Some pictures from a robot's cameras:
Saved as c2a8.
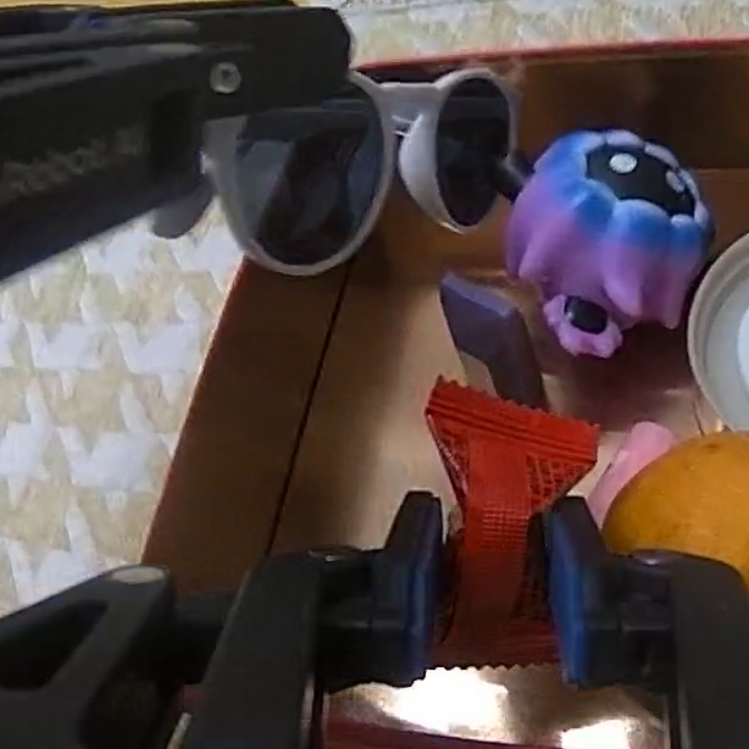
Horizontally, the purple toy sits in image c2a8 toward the right.
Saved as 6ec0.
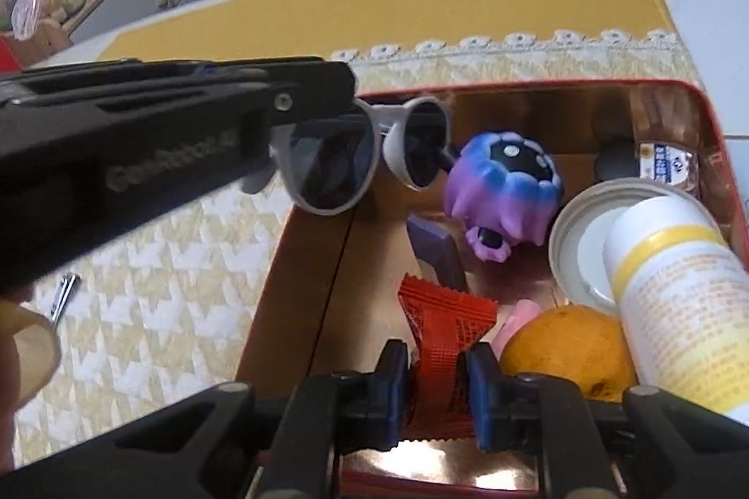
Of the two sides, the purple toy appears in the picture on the right.
